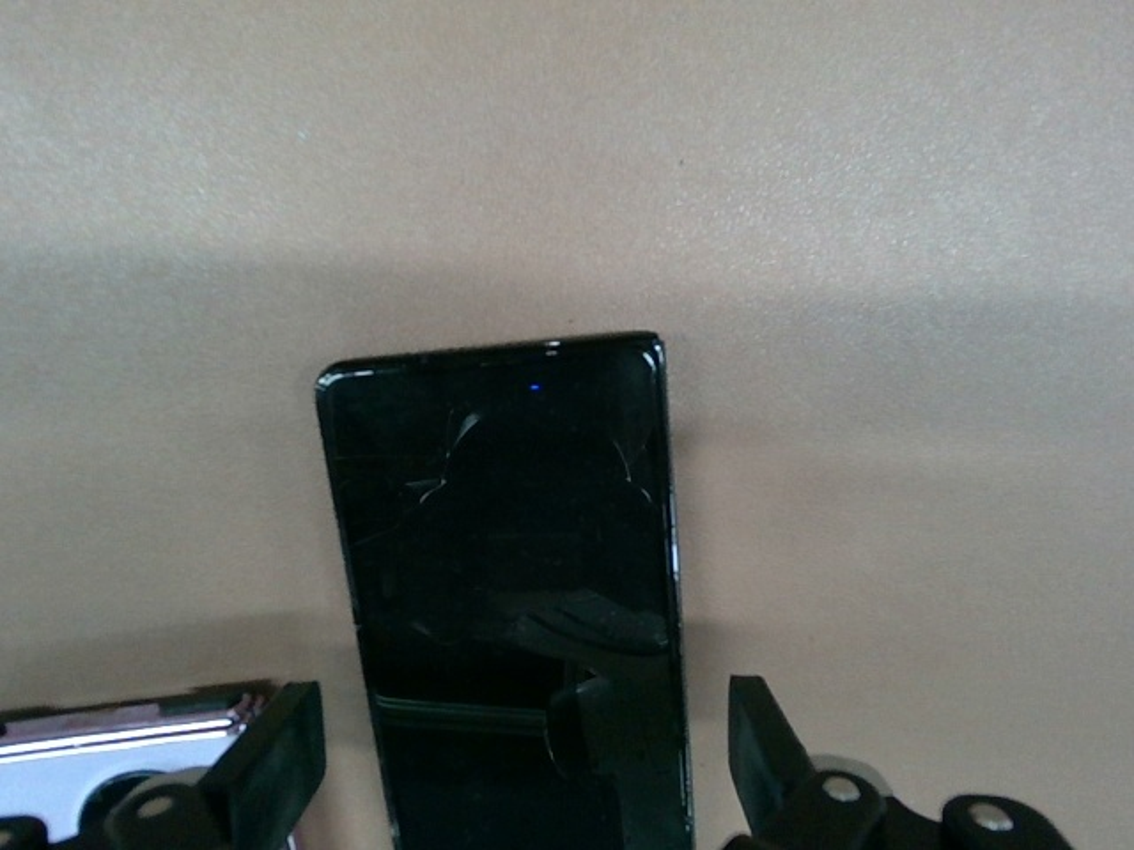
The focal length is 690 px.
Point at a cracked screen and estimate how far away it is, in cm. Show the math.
Position in the image: (505, 533)
Endpoints: (354, 610), (679, 590)
Size in pixels = √((679 - 354)² + (610 - 590)²) = 326 px
Real size ≈ 7.1 cm
Depth = focal length × real size / size in pixels = 690 × 7.1 / 326 = 15.0 cm
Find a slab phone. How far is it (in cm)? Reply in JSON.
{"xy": [520, 771], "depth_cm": 15.9}
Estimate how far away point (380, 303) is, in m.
0.141
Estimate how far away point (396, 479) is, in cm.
14.4
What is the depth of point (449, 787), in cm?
16.0
